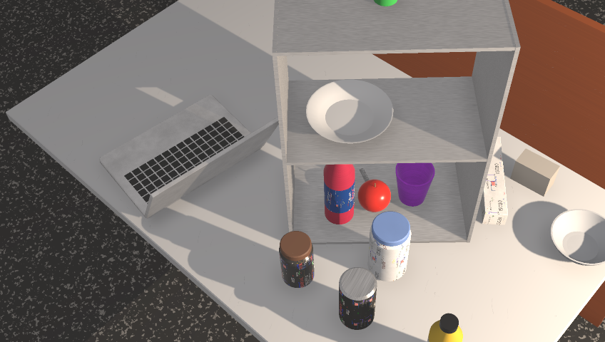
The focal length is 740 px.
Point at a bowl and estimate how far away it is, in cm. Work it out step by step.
Location: (580, 236)
Opposite edges: (577, 209), (577, 263)
Apparent span = 263 − 209 = 54 px
True span ≈ 11.1 cm
Depth = focal length × true span / apparent span = 740 × 11.1 / 54 = 152.1 cm
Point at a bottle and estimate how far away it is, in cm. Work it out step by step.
Location: (339, 192)
Opposite edges: (324, 194), (354, 194)
Apparent span = 354 − 324 = 30 px
True span ≈ 5.8 cm
Depth = focal length × true span / apparent span = 740 × 5.8 / 30 = 143.1 cm
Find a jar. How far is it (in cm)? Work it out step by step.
Location: (297, 259)
Opposite edges: (280, 260), (313, 258)
Apparent span = √((313 − 280)² + (260 − 258)²) = 33 px
True span ≈ 6.0 cm
Depth = focal length × true span / apparent span = 740 × 6.0 / 33 = 134.5 cm
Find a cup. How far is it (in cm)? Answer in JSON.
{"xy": [414, 177], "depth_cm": 152.6}
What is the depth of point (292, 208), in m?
1.441
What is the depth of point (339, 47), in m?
1.071
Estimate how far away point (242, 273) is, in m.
1.438
